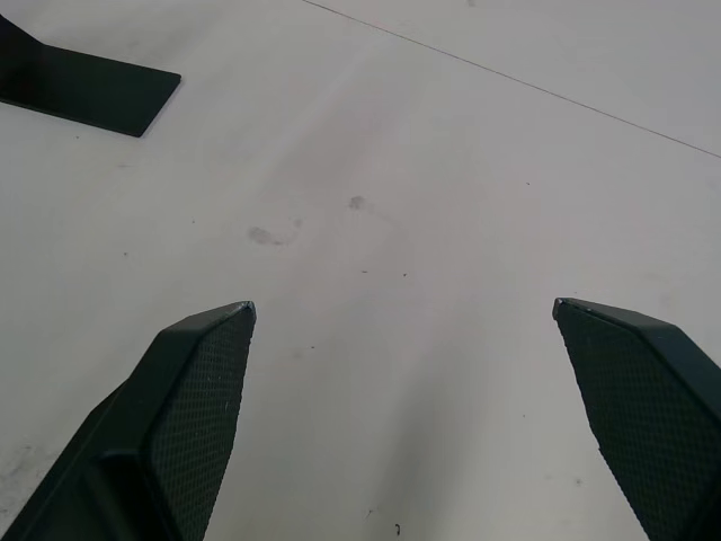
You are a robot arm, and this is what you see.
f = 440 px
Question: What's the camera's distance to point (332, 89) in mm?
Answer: I'd estimate 273 millimeters.

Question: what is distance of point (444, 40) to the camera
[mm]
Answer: Roughly 310 millimeters from the viewpoint.

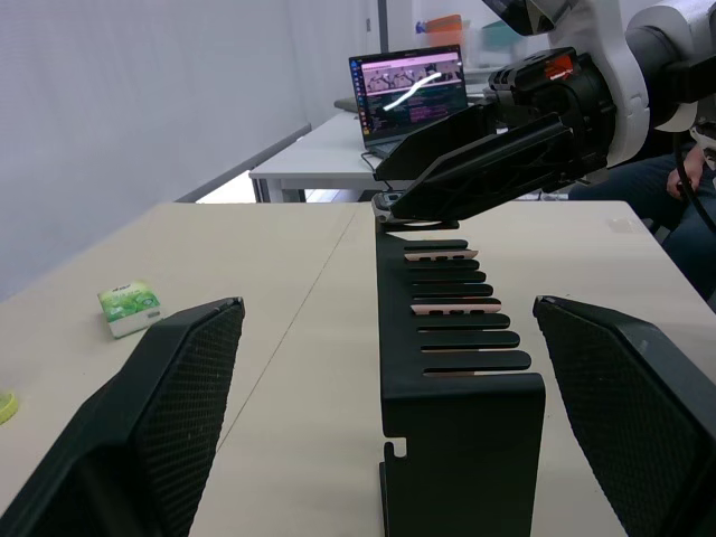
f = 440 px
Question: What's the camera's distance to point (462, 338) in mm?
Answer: I'd estimate 124 millimeters.

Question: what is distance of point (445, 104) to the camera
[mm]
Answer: Roughly 1176 millimeters from the viewpoint.

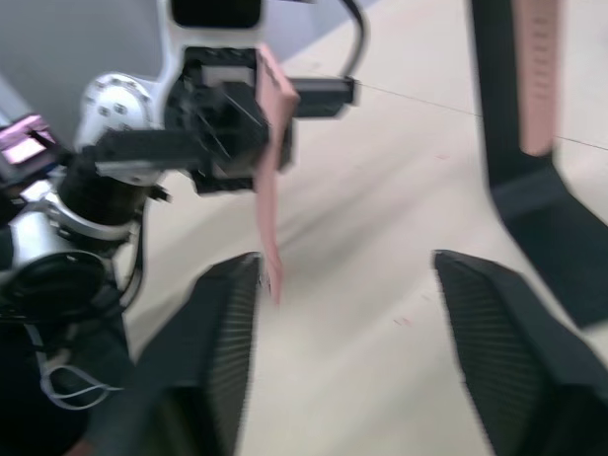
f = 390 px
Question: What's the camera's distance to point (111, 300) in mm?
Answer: I'd estimate 315 millimeters.

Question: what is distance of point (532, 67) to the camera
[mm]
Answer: Roughly 181 millimeters from the viewpoint.

